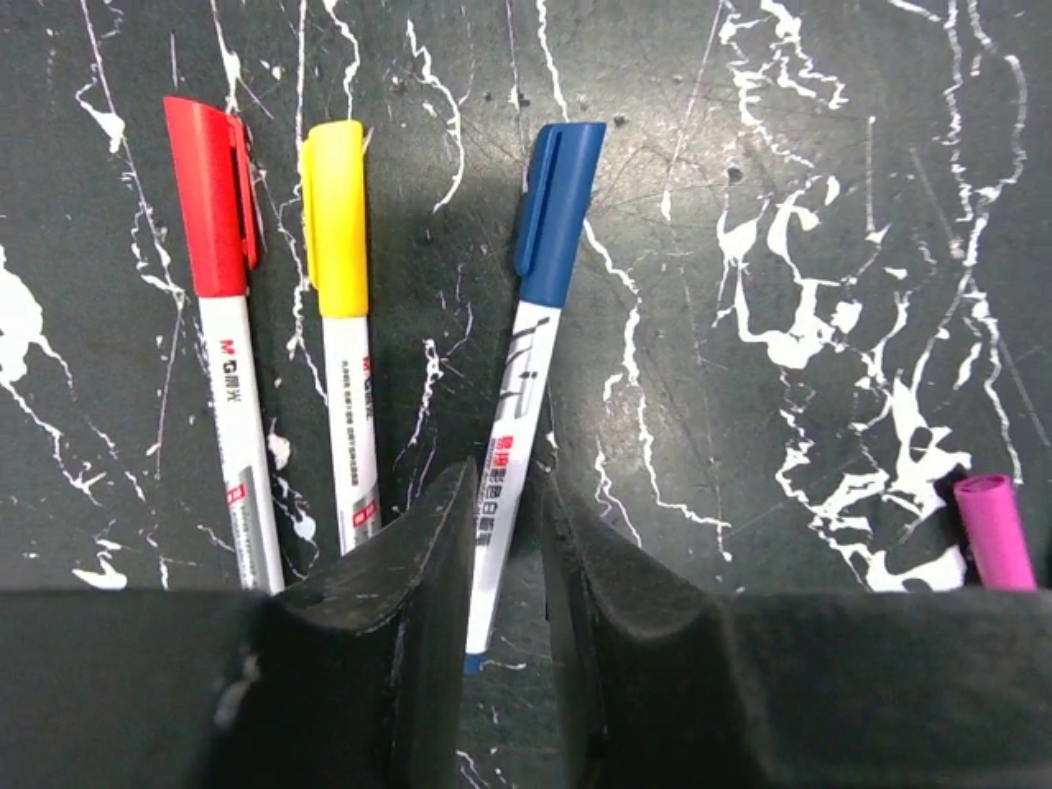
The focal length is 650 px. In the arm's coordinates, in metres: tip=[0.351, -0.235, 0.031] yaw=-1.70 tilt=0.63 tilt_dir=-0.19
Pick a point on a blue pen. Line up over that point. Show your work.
Blue pen: at (567, 148)
Going straight down, the gripper lands at: (505, 470)
Error right in the image ≈ 0.013 m
Error up in the image ≈ 0.073 m
Image right, in the arm's axes = (cos(yaw), sin(yaw)) = (cos(-1.70), sin(-1.70)) = (-0.129, -0.992)
Image up, in the arm's axes = (-sin(yaw), cos(yaw)) = (0.992, -0.129)
Move = error right * image right + error up * image up = 0.013 * (-0.129, -0.992) + 0.073 * (0.992, -0.129) = (0.071, -0.022) m
Target = tip + move = (0.351, -0.235) + (0.071, -0.022) = (0.422, -0.257) m
Distance to move = sqrt(0.071^2 + (-0.022)^2) = 0.074 m
Lined up before moving (within 0.02 m)? 0.074 >= 0.02, so no
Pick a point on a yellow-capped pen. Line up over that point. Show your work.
Yellow-capped pen: at (334, 163)
Going straight down, the gripper lands at: (505, 470)
Error right in the image ≈ -0.036 m
Error up in the image ≈ 0.070 m
Image right, in the arm's axes = (cos(yaw), sin(yaw)) = (cos(-1.70), sin(-1.70)) = (-0.129, -0.992)
Image up, in the arm's axes = (-sin(yaw), cos(yaw)) = (0.992, -0.129)
Move = error right * image right + error up * image up = -0.036 * (-0.129, -0.992) + 0.070 * (0.992, -0.129) = (0.074, 0.027) m
Target = tip + move = (0.351, -0.235) + (0.074, 0.027) = (0.425, -0.208) m
Distance to move = sqrt(0.074^2 + 0.027^2) = 0.079 m
Lined up before moving (within 0.02 m)? 0.079 >= 0.02, so no
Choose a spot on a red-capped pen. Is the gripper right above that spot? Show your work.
Red-capped pen: at (209, 148)
Going straight down, the gripper lands at: (505, 470)
Error right in the image ≈ -0.063 m
Error up in the image ≈ 0.073 m
Image right, in the arm's axes = (cos(yaw), sin(yaw)) = (cos(-1.70), sin(-1.70)) = (-0.129, -0.992)
Image up, in the arm's axes = (-sin(yaw), cos(yaw)) = (0.992, -0.129)
Move = error right * image right + error up * image up = -0.063 * (-0.129, -0.992) + 0.073 * (0.992, -0.129) = (0.081, 0.053) m
Target = tip + move = (0.351, -0.235) + (0.081, 0.053) = (0.432, -0.182) m
Distance to move = sqrt(0.081^2 + 0.053^2) = 0.097 m
Lined up (within 0.02 m)? 0.097 >= 0.02, so no
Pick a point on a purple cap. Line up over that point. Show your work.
Purple cap: at (983, 500)
Going straight down, the gripper lands at: (505, 470)
Error right in the image ≈ 0.119 m
Error up in the image ≈ -0.008 m
Image right, in the arm's axes = (cos(yaw), sin(yaw)) = (cos(-1.70), sin(-1.70)) = (-0.129, -0.992)
Image up, in the arm's axes = (-sin(yaw), cos(yaw)) = (0.992, -0.129)
Move = error right * image right + error up * image up = 0.119 * (-0.129, -0.992) + (-0.008) * (0.992, -0.129) = (-0.023, -0.117) m
Target = tip + move = (0.351, -0.235) + (-0.023, -0.117) = (0.328, -0.352) m
Distance to move = sqrt((-0.023)^2 + (-0.117)^2) = 0.119 m
Lined up before moving (within 0.02 m)? 0.119 >= 0.02, so no
